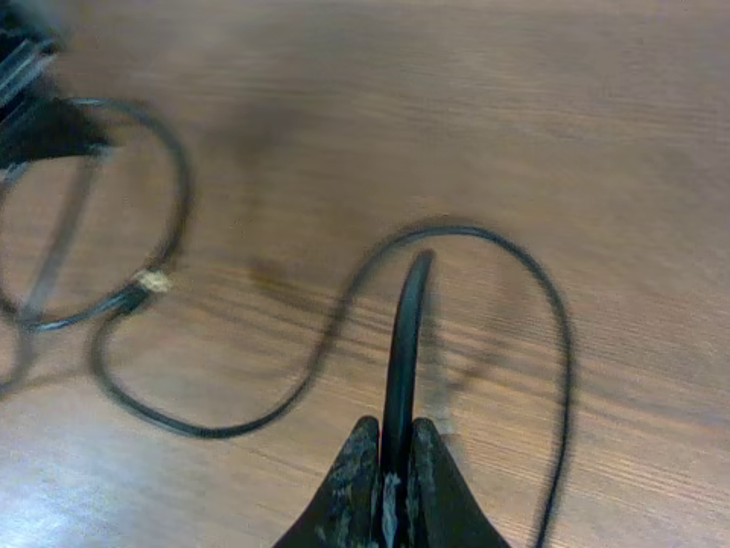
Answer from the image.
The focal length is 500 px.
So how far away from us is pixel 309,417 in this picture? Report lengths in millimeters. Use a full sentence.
From the viewpoint of this photo, pixel 309,417 is 298 mm away.
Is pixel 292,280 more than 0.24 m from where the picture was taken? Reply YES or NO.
YES
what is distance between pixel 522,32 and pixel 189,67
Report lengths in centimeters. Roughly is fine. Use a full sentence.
The vector from pixel 522,32 to pixel 189,67 has a length of 27 cm.
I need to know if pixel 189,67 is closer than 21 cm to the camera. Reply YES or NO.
NO
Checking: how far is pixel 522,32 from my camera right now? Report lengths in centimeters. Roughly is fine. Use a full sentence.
The camera is separated from pixel 522,32 by 35 cm.
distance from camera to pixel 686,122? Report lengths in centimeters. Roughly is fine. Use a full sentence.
The camera sees pixel 686,122 at a depth of 29 cm.
